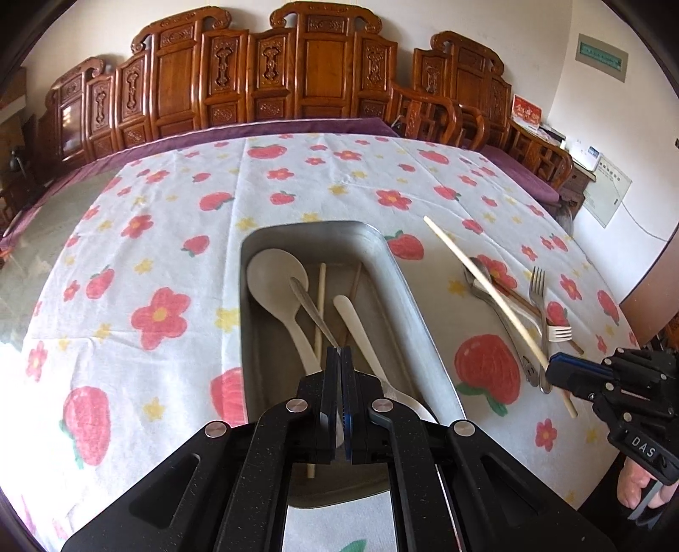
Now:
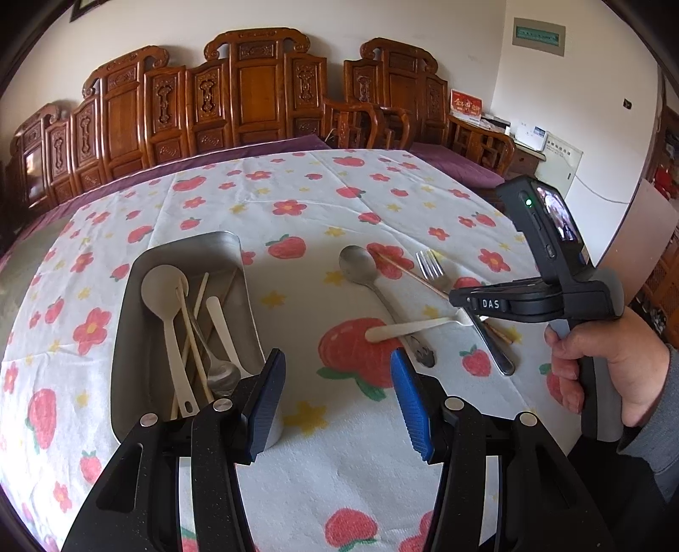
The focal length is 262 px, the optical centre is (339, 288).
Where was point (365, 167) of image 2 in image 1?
[451, 166]
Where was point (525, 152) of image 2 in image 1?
[578, 170]
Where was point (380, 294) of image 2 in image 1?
[498, 311]
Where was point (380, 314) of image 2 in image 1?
[499, 332]
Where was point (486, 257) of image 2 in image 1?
[565, 284]
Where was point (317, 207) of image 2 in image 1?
[421, 203]
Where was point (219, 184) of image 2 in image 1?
[305, 157]
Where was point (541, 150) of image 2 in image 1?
[593, 170]
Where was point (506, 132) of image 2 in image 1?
[562, 146]
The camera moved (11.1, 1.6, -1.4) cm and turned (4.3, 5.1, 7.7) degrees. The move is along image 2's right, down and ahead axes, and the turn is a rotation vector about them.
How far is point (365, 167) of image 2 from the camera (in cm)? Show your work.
Match in image 1: (451, 166)
Lens distortion: too large to triangulate
Depth ≈ 56.6 cm
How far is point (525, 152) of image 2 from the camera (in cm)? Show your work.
Match in image 1: (578, 170)
Lens distortion: too large to triangulate
Depth ≈ 113.9 cm
